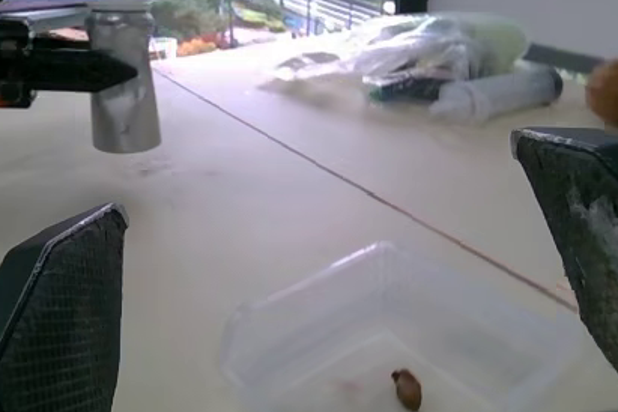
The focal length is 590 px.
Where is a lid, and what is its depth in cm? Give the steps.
Location: (112, 0)
Edges: (89, 1), (152, 1)
Span in the image = 152 − 89 = 63 px
Physical span ≈ 4.4 cm
Depth = focal length × physical span / span in the image = 590 × 4.4 / 63 = 41.2 cm
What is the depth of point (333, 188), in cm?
45.7
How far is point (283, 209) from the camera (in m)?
0.418
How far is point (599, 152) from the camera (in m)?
0.076
